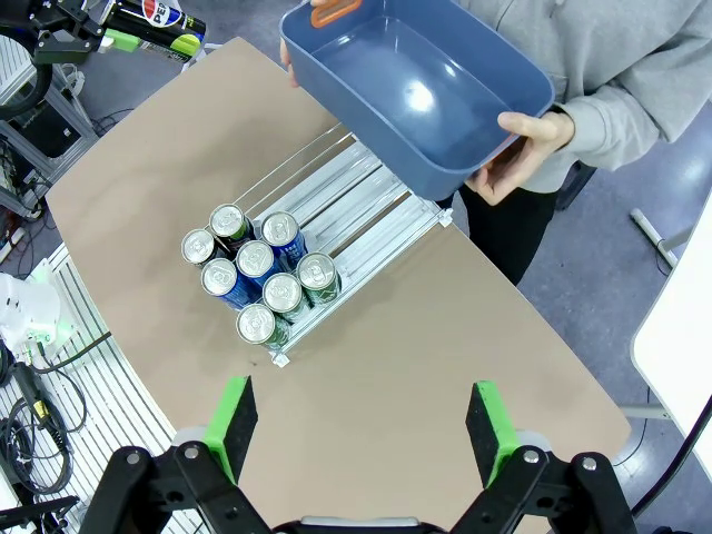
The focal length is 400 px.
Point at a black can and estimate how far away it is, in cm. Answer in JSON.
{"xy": [169, 32], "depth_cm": 31.6}
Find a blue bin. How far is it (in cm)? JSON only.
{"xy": [412, 72], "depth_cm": 47.1}
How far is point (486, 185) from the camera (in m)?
0.432
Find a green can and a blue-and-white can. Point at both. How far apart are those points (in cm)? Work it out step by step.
Green can: pixel (317, 273), depth ≈ 51.6 cm
Blue-and-white can: pixel (283, 234), depth ≈ 52.9 cm
Offset across the image ≈ 7.1 cm
Depth offset = 52.9 - 51.6 = 1.3 cm
Distance = sqrt(offset across the image^2 + depth offset^2) = sqrt(7.1^2 + 1.3^2) = 7.2 cm
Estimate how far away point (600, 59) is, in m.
0.388
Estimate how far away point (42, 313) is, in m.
0.708
